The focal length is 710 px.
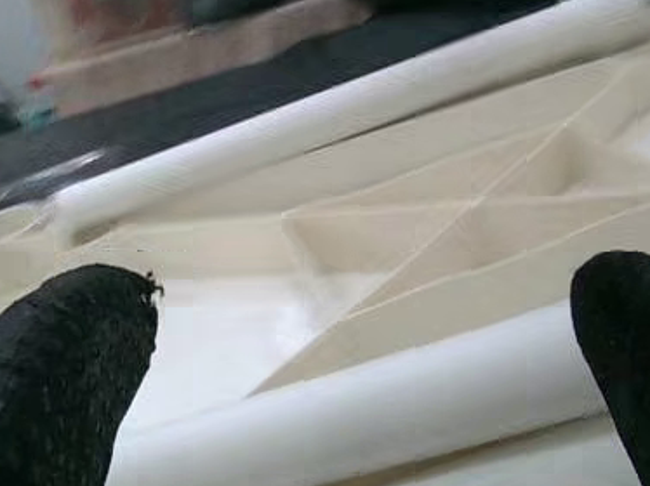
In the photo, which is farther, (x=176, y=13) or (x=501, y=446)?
(x=176, y=13)

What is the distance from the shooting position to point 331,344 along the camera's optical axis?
9.46 inches

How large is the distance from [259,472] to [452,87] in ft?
0.966

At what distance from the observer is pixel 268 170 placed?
39.0 centimetres

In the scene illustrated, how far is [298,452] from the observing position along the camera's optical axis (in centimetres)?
17.4

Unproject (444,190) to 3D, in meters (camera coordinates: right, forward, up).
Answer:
(0.057, 0.343, 0.025)

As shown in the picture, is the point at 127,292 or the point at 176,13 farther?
the point at 176,13

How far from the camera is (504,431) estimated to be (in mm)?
174

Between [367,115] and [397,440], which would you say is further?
[367,115]

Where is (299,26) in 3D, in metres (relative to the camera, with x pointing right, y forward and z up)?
(-0.038, 1.060, 0.326)

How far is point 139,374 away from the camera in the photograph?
99mm

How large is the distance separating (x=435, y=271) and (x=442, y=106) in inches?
6.77

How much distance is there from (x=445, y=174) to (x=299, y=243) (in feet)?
0.271

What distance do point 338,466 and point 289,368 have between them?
0.193ft

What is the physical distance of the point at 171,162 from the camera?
0.390 m

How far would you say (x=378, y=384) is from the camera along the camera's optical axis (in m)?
0.180

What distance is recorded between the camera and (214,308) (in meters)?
0.326

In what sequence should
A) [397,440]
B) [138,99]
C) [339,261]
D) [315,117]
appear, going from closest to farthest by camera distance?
[397,440] → [339,261] → [315,117] → [138,99]

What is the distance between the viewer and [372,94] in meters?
0.407

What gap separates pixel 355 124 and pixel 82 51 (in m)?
0.789

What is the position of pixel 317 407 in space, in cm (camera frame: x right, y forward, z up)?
(-0.2, 17.9, -4.1)

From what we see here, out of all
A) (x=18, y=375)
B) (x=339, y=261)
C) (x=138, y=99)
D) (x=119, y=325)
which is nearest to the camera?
(x=18, y=375)
